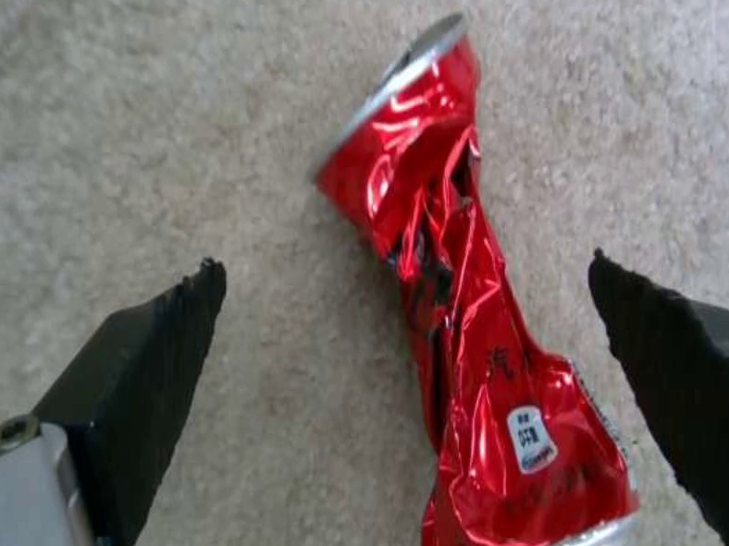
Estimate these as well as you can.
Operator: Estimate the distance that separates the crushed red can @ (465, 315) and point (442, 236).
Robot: approximately 1.6 cm
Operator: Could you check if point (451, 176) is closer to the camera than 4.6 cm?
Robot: no
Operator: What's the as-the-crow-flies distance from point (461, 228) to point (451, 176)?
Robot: approximately 1.0 cm
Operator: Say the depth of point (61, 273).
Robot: approximately 13.2 cm
